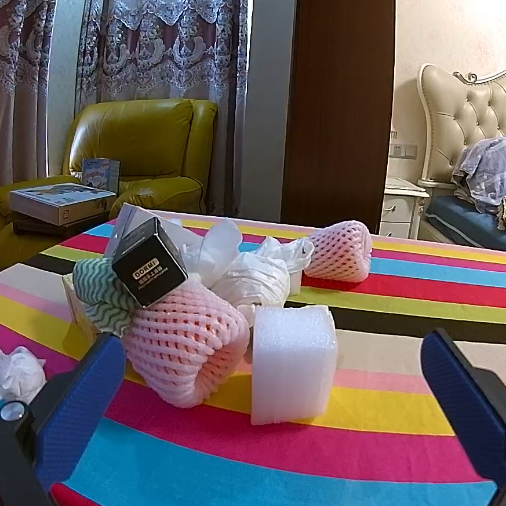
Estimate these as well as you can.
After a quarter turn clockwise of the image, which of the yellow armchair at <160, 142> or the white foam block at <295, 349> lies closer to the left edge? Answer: The white foam block.
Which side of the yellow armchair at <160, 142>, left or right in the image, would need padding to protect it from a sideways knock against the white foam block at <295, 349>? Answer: Right.
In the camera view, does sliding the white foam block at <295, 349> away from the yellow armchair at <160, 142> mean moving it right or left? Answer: Right.
